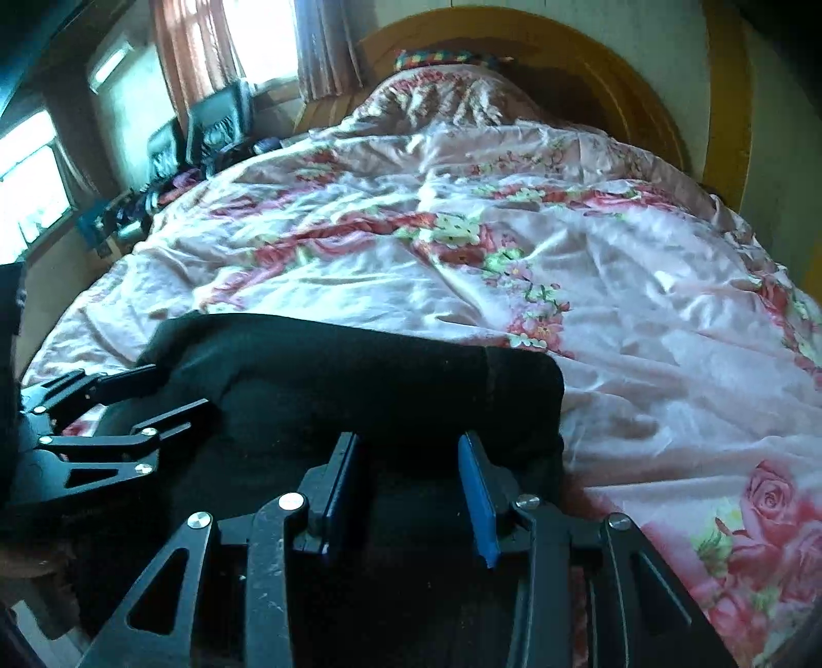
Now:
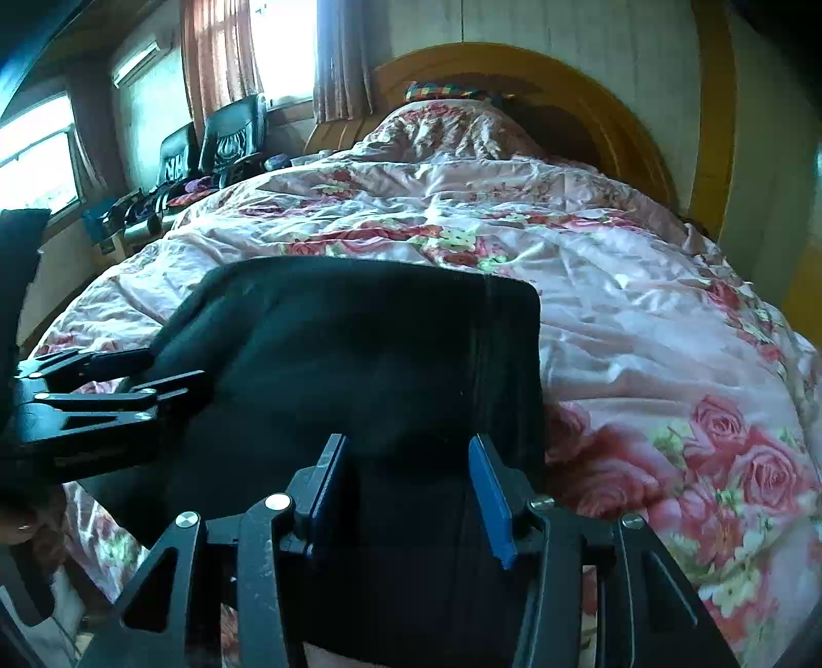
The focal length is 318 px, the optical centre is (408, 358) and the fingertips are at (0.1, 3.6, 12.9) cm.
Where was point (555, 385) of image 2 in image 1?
[587, 466]
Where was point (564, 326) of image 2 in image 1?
[601, 362]
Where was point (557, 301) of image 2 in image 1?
[590, 320]
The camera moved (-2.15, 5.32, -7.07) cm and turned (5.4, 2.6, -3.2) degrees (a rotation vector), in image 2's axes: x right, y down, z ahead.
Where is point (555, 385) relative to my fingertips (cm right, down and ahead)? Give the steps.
Match in image 1: (587, 466)
Lens distortion: too large to triangulate
Depth by eye ≈ 20.3 cm
Right of the camera ≈ 10.2 cm
Down from the camera ≈ 1.8 cm
Offset = (right, down, depth) - fingertips = (10.2, 1.8, 20.3) - (0.1, 3.6, 12.9) = (10.1, -1.8, 7.4) cm
If I closed now, would that point be between the fingertips? no
